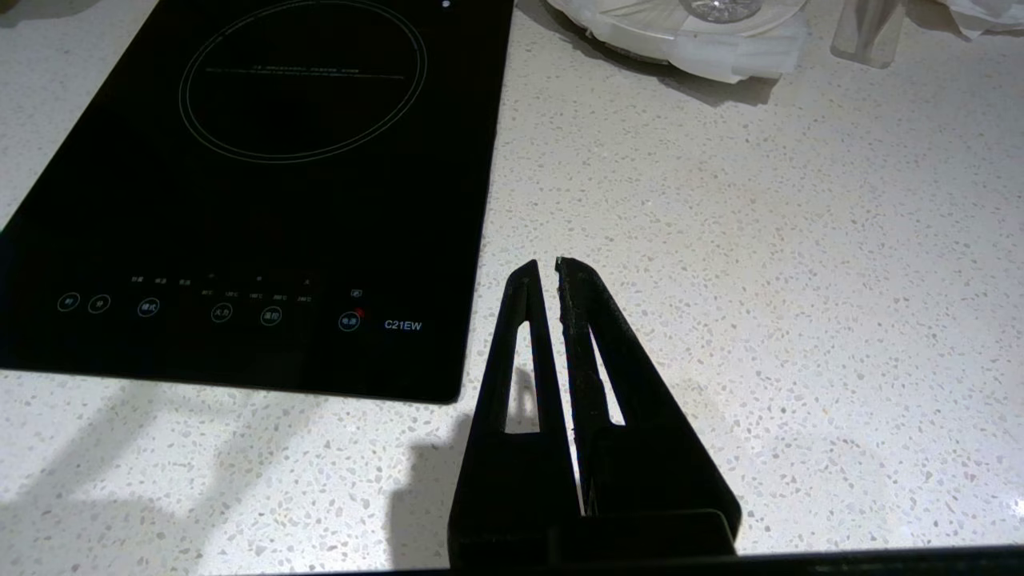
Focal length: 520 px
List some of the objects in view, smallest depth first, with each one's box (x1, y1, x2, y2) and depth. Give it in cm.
- black induction cooktop: [0, 0, 513, 402], 34.2 cm
- white tissue: [548, 0, 809, 83], 37.6 cm
- clear glass: [831, 0, 906, 69], 41.1 cm

